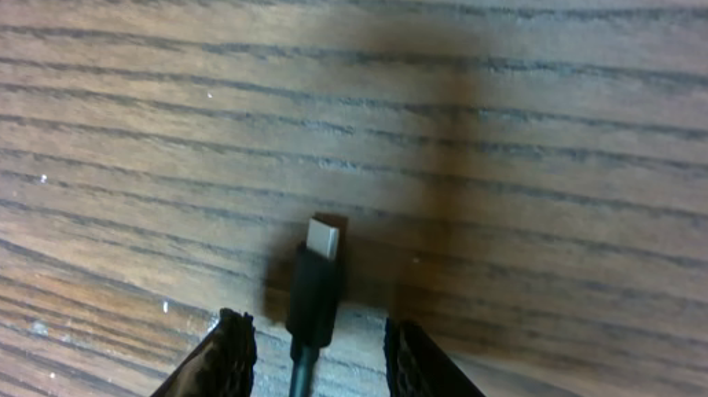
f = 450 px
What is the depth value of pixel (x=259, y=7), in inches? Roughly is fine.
4 inches

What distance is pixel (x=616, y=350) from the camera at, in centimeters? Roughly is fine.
10 centimeters

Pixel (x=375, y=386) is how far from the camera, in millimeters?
107 millimeters

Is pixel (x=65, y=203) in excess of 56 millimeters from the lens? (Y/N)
Y

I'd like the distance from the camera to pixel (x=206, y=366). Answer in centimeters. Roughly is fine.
7 centimeters

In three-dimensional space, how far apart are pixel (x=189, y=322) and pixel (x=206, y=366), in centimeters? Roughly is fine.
4 centimeters

